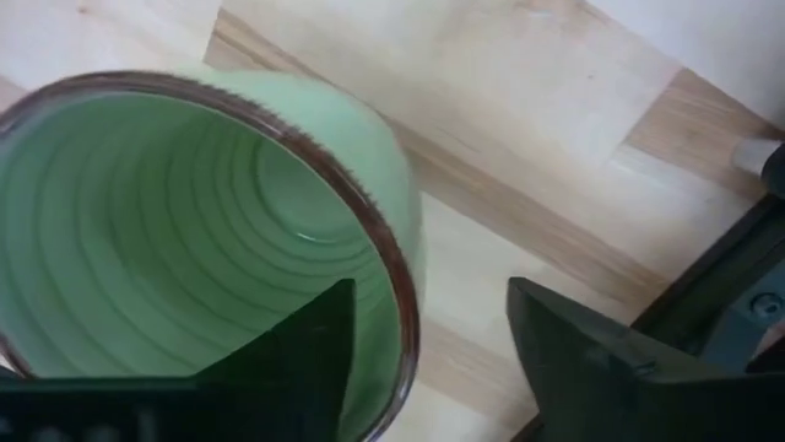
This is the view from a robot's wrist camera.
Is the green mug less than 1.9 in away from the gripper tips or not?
no
